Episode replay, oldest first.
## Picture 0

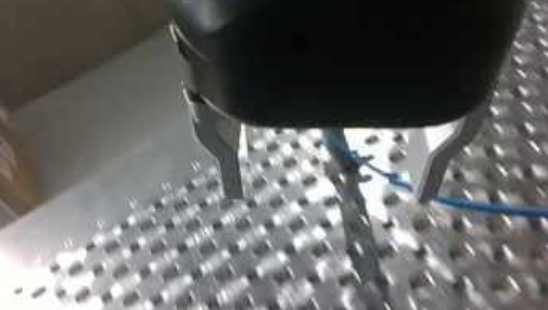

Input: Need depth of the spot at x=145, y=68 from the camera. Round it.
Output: Depth: 2.2 meters.
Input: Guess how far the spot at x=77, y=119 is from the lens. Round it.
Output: The spot at x=77, y=119 sits about 2.0 meters away.
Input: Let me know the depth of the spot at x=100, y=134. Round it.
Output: About 1.8 meters.
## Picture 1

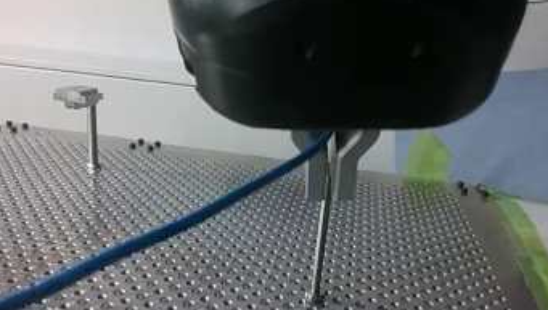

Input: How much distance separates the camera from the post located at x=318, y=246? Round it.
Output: It's roughly 0.4 meters from the lens.
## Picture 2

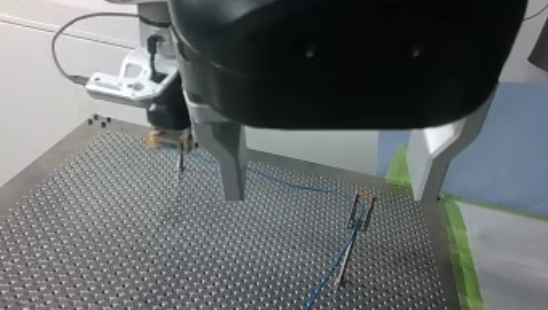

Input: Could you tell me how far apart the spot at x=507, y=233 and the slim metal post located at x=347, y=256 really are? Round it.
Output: That's roughly 0.5 meters.
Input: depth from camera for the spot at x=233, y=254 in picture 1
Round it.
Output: The camera is 0.5 meters from the spot at x=233, y=254 in picture 1.
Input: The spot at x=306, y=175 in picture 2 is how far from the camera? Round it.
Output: Maybe 1.1 meters.
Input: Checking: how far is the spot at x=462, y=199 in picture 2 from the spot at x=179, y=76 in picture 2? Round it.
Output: Roughly 0.7 meters in a straight line.
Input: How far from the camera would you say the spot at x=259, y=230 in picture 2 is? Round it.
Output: Somewhere near 0.9 meters.
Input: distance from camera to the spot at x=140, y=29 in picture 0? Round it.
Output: Looks like 2.3 meters.
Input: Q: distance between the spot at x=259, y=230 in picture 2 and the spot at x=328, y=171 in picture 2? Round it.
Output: Around 0.3 meters, point to point.
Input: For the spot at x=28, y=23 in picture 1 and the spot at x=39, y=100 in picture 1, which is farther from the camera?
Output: The spot at x=28, y=23 in picture 1, it's more distant.
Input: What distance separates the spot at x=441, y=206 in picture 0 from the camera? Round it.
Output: 0.2 meters, roughly.
